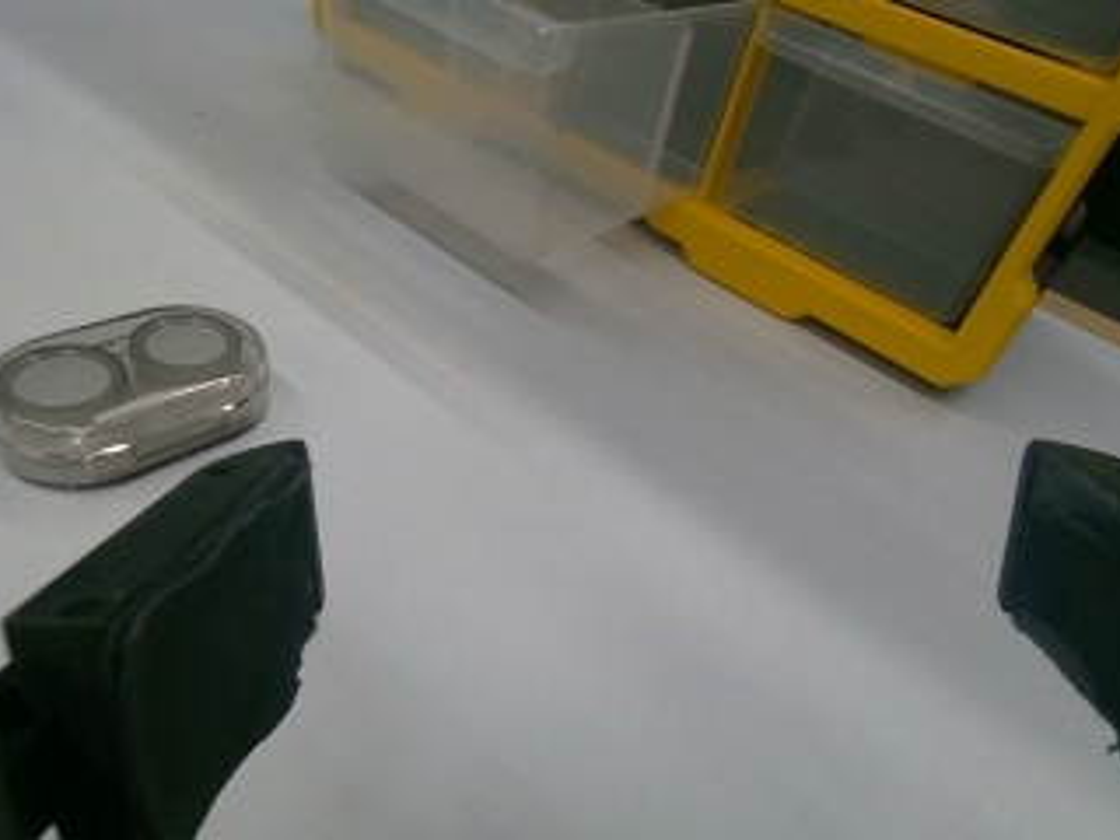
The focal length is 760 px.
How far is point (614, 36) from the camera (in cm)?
22.8
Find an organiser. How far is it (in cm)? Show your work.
Position in the image: (894, 162)
Edge pixels: (746, 120), (1017, 226)
Size in pixels = √((1017 − 746)² + (226 − 120)²) = 291 px
Physical size ≈ 11.0 cm
Distance from the camera = focal length × physical size / size in pixels = 760 × 11.0 / 291 = 28.7 cm
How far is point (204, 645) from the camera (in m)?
0.066
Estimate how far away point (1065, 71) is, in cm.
23.3
